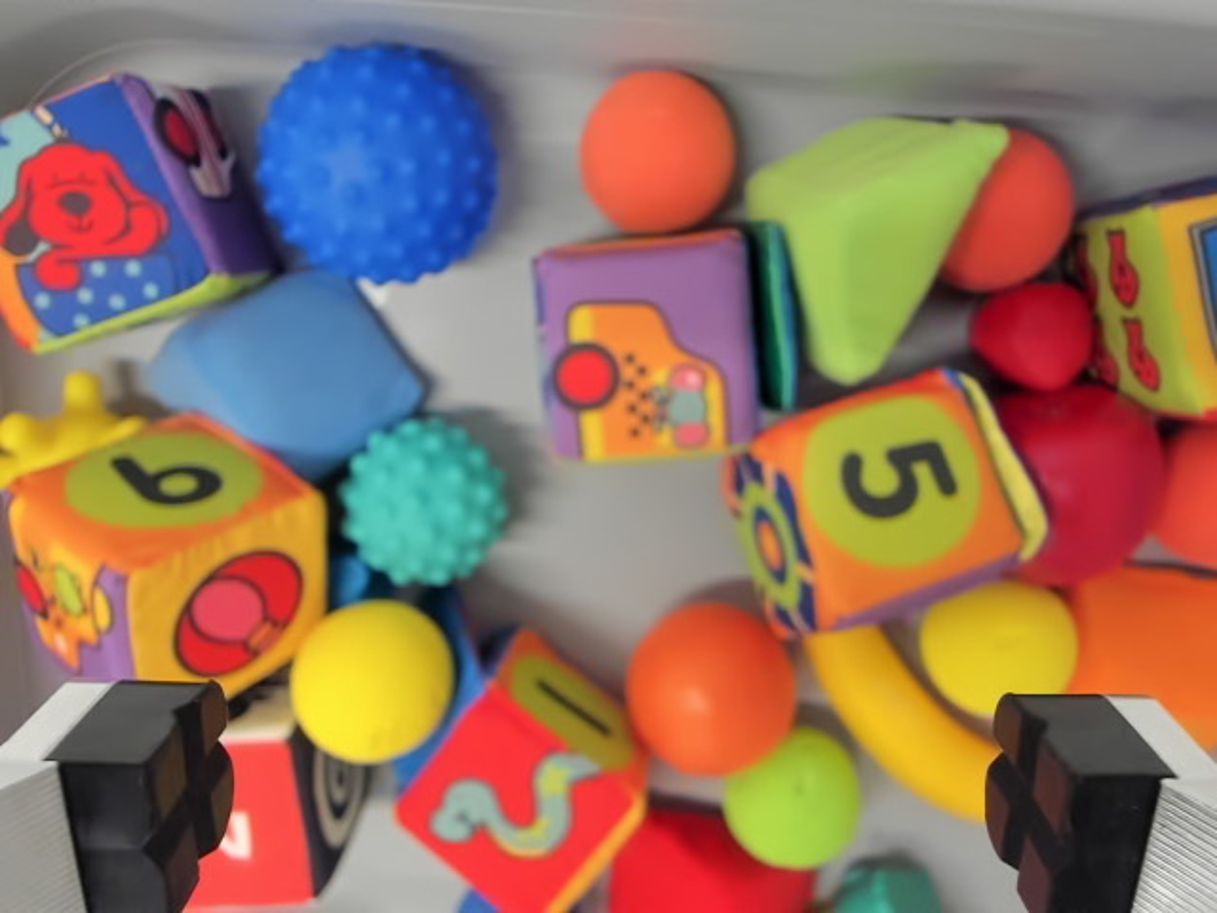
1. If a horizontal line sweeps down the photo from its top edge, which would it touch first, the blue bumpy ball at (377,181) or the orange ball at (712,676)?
The blue bumpy ball.
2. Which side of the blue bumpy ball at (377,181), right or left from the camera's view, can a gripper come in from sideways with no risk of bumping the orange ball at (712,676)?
Left.
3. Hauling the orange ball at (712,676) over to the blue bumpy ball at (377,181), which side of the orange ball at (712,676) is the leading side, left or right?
Left.
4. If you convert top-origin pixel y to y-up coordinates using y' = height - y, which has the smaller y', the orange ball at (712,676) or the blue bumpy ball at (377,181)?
The orange ball.
